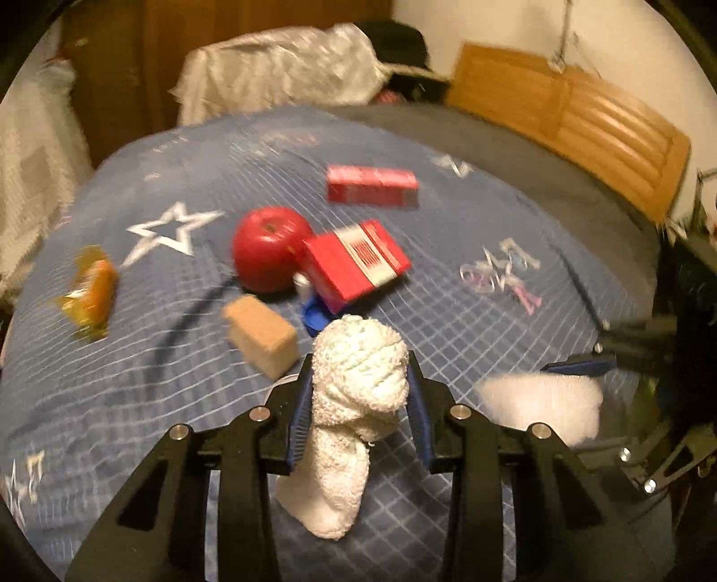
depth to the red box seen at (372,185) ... 353 millimeters
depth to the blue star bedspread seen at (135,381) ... 144 millimeters
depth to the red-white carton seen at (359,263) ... 211 millimeters
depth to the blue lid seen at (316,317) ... 207 millimeters
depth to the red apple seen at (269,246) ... 206 millimeters
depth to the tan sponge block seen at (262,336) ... 160 millimeters
